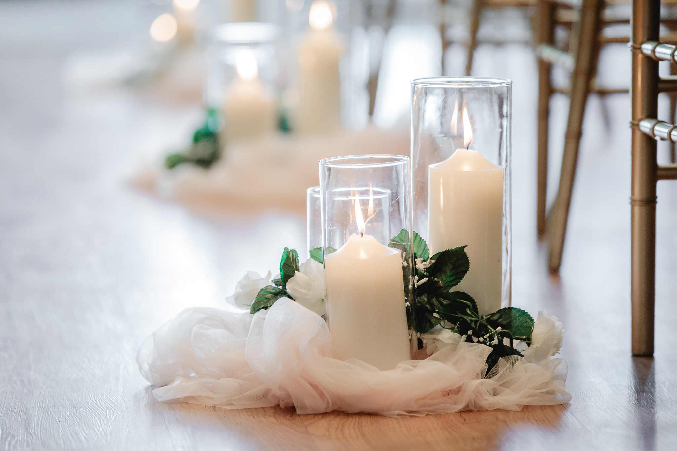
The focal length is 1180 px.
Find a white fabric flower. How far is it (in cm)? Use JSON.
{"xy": [308, 286], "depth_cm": 115.4}
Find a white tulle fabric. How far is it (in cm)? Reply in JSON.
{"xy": [323, 379], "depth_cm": 109.6}
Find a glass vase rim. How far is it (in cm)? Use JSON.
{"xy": [461, 82], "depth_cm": 120.7}
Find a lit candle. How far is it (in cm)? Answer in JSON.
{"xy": [468, 217], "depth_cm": 116.6}
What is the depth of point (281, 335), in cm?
111.2
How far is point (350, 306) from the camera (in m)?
1.11
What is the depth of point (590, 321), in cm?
133.3
